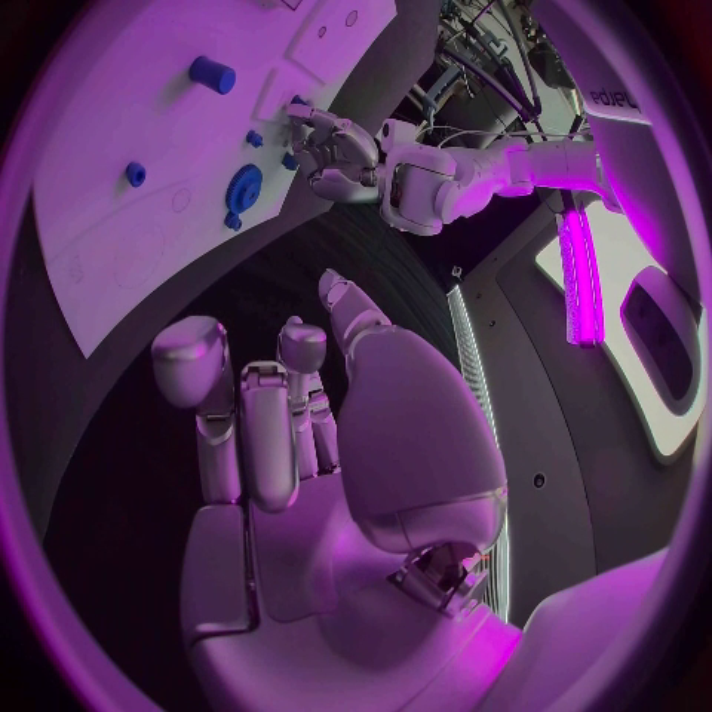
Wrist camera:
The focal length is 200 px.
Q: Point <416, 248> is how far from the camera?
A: 2.791 m
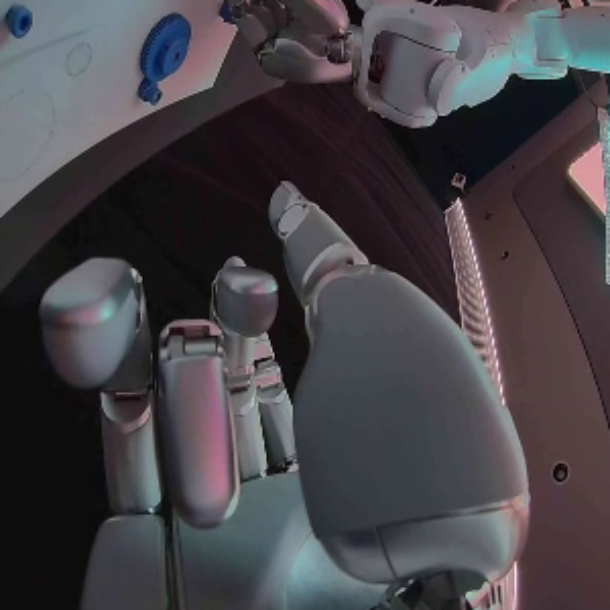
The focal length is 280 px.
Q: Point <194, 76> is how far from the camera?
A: 0.309 m
